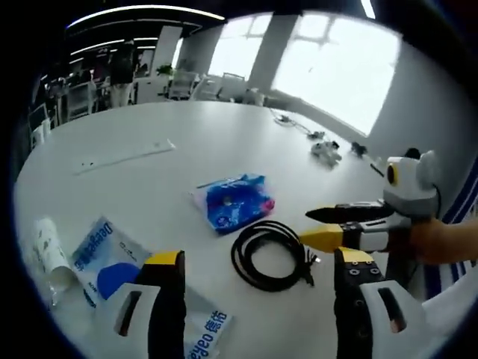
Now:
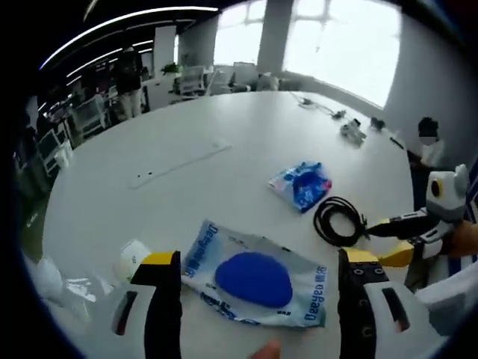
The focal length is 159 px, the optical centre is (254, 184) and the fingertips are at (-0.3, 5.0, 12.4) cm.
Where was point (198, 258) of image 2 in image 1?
[88, 254]
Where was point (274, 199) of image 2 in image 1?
[192, 212]
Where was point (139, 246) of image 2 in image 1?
[49, 225]
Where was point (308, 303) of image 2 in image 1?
[188, 351]
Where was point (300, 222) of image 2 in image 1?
[215, 247]
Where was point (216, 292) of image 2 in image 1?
[96, 294]
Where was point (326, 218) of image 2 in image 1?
[252, 247]
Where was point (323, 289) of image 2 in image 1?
[212, 342]
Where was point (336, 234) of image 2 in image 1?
[259, 272]
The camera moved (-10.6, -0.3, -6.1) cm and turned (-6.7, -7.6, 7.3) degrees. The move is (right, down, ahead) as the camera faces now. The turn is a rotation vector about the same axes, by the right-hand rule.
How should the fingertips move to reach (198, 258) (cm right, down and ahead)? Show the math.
Same point in image 1: (88, 254)
Lens distortion: too large to triangulate
Estimated depth ≈ 19.8 cm
Right of the camera ≈ -8.0 cm
Down from the camera ≈ 10.5 cm
Offset = (right, down, depth) − fingertips = (-8.0, 10.5, 19.8) − (-0.3, 5.0, 12.4) = (-7.7, 5.5, 7.4) cm
Between the fingers? no
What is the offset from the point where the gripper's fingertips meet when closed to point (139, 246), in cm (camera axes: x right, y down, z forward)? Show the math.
Same point in image 1: (49, 225)
Lens distortion: too large to triangulate
Estimated depth ≈ 15.8 cm
Right of the camera ≈ -15.4 cm
Down from the camera ≈ 8.3 cm
Offset = (right, down, depth) − fingertips = (-15.4, 8.3, 15.8) − (-0.3, 5.0, 12.4) = (-15.1, 3.3, 3.4) cm
Between the fingers? no
